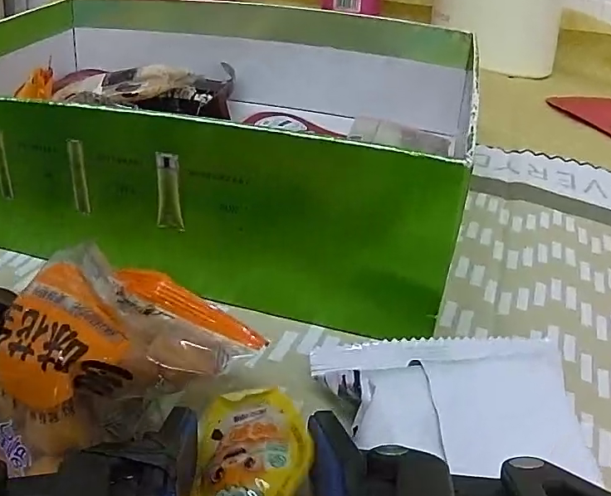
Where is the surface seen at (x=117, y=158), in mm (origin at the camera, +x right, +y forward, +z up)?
(-62, 198, 30)

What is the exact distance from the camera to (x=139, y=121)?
0.189 metres

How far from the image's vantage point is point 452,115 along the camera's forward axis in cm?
36.7

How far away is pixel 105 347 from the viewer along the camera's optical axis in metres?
0.122

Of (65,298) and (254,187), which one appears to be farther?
(254,187)

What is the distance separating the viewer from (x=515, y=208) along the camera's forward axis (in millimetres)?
301

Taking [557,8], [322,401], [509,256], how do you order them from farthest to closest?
1. [557,8]
2. [509,256]
3. [322,401]

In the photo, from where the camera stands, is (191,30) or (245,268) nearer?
(245,268)

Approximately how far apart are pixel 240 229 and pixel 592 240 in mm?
181

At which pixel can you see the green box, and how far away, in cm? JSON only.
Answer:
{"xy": [168, 196], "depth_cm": 20.1}

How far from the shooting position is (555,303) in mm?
236

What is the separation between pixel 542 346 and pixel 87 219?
16.2 cm

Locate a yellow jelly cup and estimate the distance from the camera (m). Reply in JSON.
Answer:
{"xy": [251, 464], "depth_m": 0.126}

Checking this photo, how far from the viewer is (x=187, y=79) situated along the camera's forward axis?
1.091ft

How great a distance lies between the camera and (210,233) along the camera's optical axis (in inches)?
8.04

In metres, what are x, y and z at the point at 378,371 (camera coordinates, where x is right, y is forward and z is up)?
(0.020, 0.161, -0.032)

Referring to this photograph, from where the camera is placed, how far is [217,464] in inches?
4.97

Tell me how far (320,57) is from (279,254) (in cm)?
20.7

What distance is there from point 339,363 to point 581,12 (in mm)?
591
